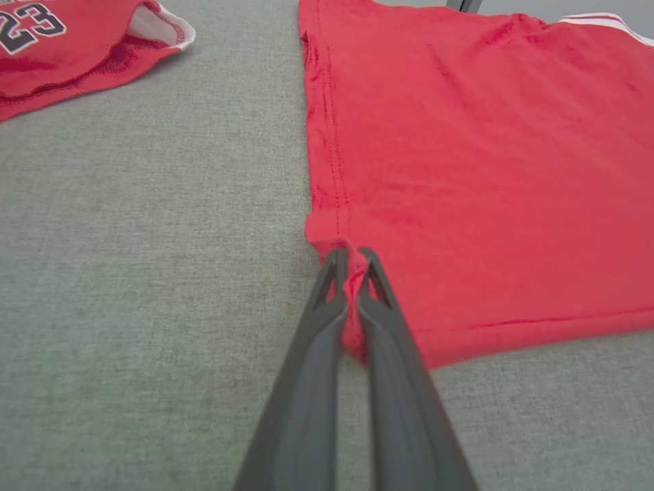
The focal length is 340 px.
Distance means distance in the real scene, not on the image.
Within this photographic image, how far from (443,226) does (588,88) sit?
0.204 metres

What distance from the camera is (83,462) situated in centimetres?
11.7

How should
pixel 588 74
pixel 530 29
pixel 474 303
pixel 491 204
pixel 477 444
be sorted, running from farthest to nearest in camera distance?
pixel 530 29, pixel 588 74, pixel 491 204, pixel 474 303, pixel 477 444

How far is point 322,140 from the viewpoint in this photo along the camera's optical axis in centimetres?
18.5

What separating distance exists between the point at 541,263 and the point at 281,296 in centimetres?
12.8

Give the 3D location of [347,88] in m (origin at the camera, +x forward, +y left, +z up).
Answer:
(0.212, -0.013, 0.102)

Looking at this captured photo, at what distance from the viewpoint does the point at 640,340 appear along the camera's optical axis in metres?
0.144

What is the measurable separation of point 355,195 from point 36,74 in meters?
0.198

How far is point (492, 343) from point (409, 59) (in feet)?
0.681

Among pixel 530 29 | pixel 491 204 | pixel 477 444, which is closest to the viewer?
pixel 477 444

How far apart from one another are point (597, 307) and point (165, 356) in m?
0.192

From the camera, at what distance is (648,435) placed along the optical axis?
0.420 ft

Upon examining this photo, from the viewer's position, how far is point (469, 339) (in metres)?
0.137

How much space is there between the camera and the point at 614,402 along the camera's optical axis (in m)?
0.133

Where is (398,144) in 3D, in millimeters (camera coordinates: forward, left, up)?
(190, -42, 59)

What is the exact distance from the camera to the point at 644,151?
0.667 ft

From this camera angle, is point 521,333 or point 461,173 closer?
point 521,333

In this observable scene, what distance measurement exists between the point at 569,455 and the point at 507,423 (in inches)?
1.14

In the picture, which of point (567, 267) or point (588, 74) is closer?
point (567, 267)

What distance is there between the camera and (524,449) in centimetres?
12.4

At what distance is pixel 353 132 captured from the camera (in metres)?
0.192

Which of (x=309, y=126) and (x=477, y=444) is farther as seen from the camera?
(x=309, y=126)

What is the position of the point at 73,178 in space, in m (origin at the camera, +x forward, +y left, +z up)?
(0.168, 0.121, 0.032)
